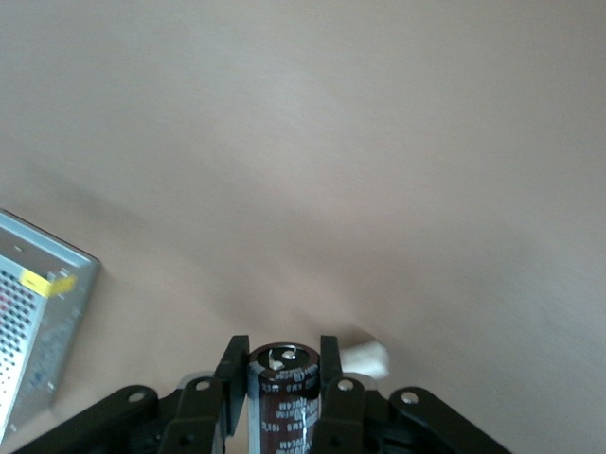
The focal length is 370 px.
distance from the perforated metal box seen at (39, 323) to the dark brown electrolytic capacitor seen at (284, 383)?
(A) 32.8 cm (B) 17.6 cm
(B) 17.6 cm
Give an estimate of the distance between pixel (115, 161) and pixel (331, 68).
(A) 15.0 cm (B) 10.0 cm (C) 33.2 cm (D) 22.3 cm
(A) 15.0 cm
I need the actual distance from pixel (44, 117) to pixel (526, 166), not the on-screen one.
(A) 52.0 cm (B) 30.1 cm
(B) 30.1 cm
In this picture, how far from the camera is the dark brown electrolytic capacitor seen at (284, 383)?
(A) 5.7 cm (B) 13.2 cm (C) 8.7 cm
(B) 13.2 cm
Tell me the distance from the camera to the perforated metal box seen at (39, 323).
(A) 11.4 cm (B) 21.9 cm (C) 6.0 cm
(B) 21.9 cm
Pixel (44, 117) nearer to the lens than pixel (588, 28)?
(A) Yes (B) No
(B) No
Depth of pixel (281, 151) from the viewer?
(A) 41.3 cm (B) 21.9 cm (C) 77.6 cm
(B) 21.9 cm
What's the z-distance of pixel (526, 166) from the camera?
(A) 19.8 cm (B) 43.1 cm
(A) 19.8 cm
